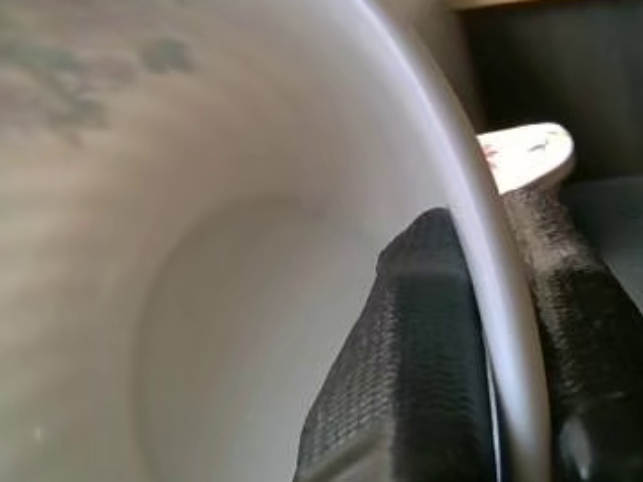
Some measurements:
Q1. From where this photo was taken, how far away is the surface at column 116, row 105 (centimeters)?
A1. It's about 13.0 cm away.

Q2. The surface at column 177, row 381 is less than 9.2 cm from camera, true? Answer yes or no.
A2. no

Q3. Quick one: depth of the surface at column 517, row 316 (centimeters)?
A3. Roughly 6.0 cm.

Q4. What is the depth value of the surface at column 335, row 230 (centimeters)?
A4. Maybe 12.1 cm.

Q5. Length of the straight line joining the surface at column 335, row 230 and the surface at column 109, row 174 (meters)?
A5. My estimate is 0.047 m.

